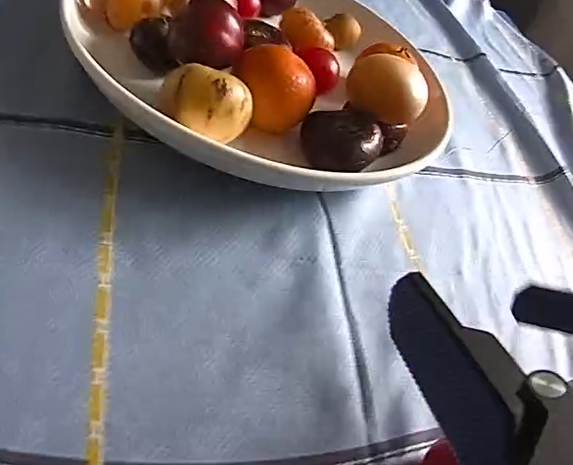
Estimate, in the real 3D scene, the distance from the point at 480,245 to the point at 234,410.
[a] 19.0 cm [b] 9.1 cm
a
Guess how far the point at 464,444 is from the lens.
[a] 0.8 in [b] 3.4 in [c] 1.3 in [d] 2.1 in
b
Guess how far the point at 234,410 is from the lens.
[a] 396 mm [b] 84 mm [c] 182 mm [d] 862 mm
c
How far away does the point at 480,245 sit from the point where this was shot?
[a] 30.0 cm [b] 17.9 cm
a
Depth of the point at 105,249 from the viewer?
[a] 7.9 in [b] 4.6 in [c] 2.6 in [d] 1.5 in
a
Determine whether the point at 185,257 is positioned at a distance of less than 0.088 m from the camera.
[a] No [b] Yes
a
